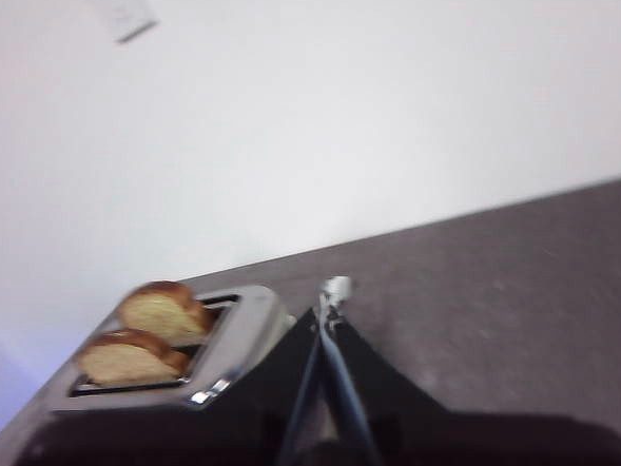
In this picture, how far from the camera is the spot at column 607, row 124? Roughly is fine. Tell me briefly. Maybe 65 centimeters.
Between the spot at column 14, row 388 and the spot at column 323, row 146, which is at greater depth? Tell me briefly. It would be the spot at column 14, row 388.
Could you estimate how far the spot at column 536, row 128 is from the camera? Roughly is fine. Tell me briefly. That's 68 centimeters.
Compare the depth of the spot at column 434, row 313 and the spot at column 253, row 136; which is closer to the camera? Use a full sentence. The spot at column 434, row 313 is closer to the camera.
Give the 3D distance separating the spot at column 607, row 124 and the spot at column 434, row 313. Roughly is fine. Tell me briefly. I'd say 36 centimeters.
Estimate the distance between the camera and the spot at column 317, row 152. Roughly is fine. Tell me briefly. Somewhere near 81 centimeters.
